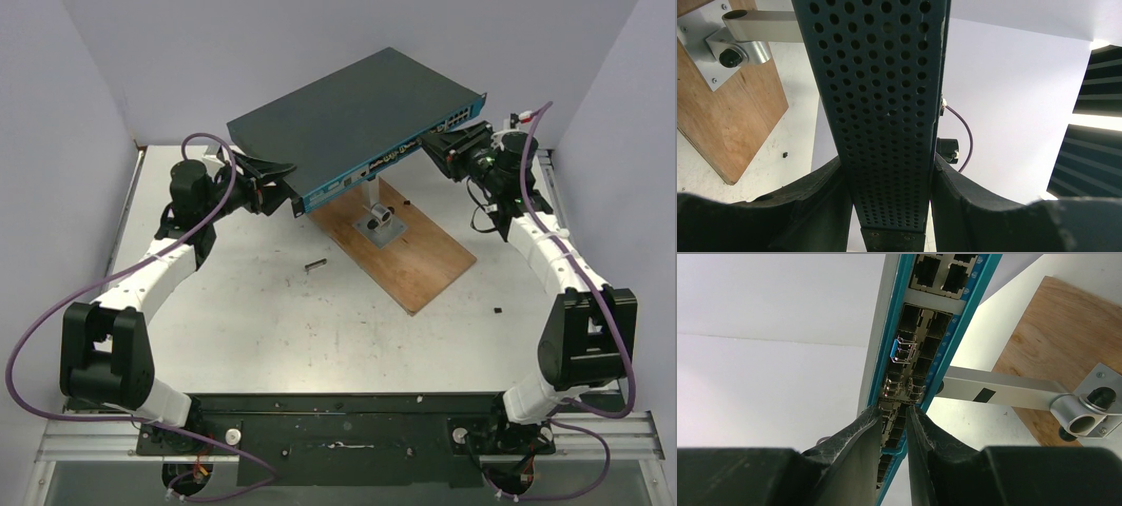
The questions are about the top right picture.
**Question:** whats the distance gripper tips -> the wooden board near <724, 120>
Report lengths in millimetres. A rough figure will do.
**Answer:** 348

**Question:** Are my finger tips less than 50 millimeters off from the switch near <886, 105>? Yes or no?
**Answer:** no

